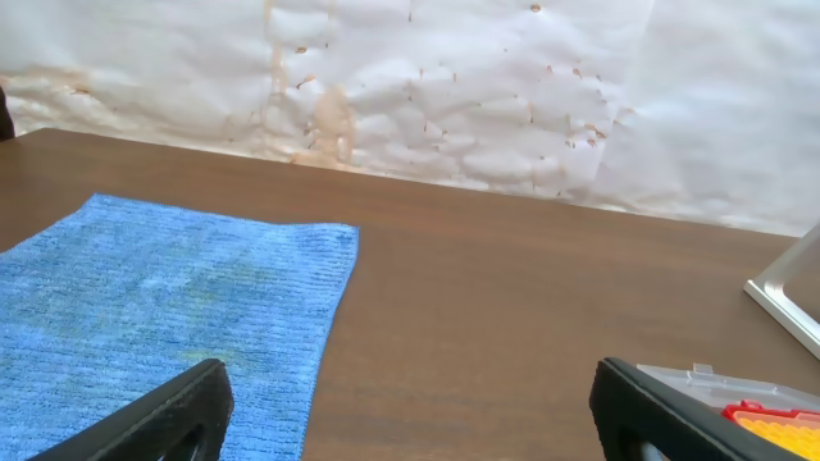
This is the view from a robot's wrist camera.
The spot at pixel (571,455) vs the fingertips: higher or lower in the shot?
Lower.
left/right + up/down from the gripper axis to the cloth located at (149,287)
Left by 22.0 cm, down by 11.8 cm.
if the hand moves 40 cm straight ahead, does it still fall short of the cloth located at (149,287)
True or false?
False.
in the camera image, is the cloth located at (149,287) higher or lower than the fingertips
Higher.
